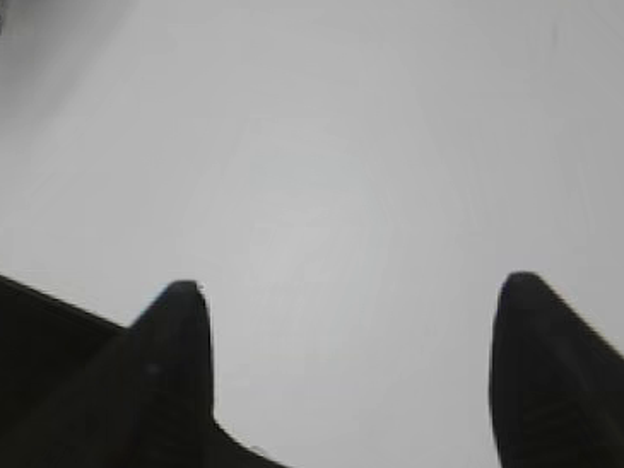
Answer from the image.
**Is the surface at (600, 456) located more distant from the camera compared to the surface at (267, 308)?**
No.

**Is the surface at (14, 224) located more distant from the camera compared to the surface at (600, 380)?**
Yes.

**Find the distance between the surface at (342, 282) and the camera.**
Roughly 360 millimetres.

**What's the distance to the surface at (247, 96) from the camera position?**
Roughly 404 millimetres.

